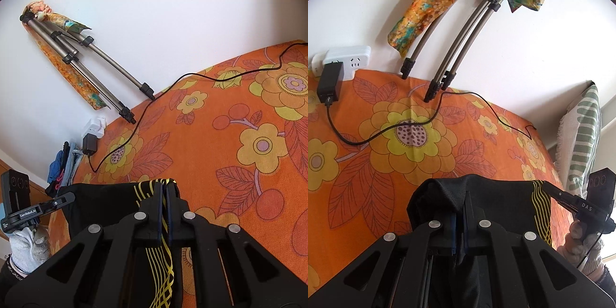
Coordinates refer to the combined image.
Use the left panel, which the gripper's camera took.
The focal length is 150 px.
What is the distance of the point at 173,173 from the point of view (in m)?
0.215

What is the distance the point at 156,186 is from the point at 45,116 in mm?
677

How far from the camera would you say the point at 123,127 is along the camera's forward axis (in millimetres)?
424

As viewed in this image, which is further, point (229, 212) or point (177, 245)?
point (229, 212)

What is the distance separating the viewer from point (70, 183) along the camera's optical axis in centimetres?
50.9

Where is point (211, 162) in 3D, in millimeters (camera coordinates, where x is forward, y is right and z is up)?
(181, 75, -12)

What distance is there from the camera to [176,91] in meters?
0.337

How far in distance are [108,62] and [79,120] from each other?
0.948ft

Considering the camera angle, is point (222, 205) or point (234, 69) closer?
point (222, 205)

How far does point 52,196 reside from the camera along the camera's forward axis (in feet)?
1.686

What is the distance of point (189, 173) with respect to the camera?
19.5cm

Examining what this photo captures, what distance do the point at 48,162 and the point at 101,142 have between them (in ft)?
2.762

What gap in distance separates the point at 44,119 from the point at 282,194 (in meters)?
0.812

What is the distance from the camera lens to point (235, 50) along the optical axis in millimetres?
248

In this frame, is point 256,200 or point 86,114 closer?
point 256,200

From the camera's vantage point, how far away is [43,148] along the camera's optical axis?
78.1 centimetres

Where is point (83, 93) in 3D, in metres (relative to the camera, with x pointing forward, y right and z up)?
(0.379, -0.214, 0.180)

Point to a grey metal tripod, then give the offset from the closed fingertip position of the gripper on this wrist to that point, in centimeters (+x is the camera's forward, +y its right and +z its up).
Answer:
[115,65], offset (18.1, -10.7, 25.5)
